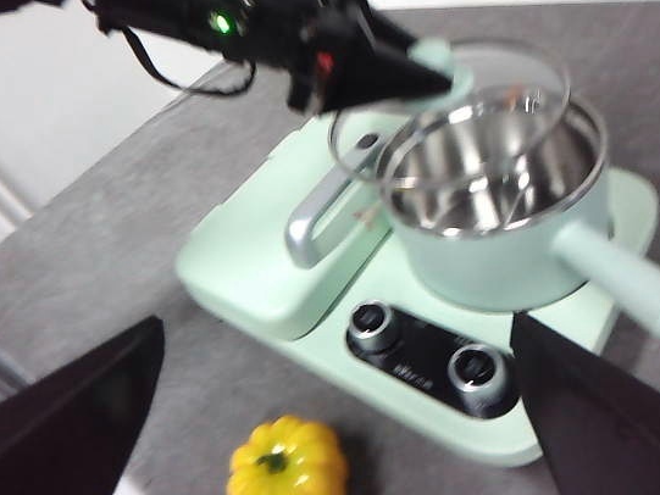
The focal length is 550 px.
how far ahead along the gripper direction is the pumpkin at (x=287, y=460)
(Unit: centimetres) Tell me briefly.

To be level with the pumpkin at (x=287, y=460), the gripper must still advance 17.6 centimetres.

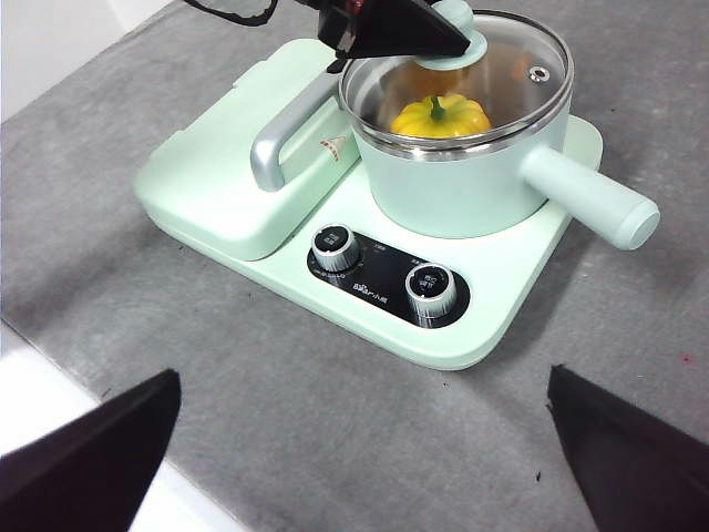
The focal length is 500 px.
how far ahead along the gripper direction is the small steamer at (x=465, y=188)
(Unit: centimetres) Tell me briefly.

To be level with the small steamer at (x=465, y=188), the gripper must still advance 22.3 centimetres.

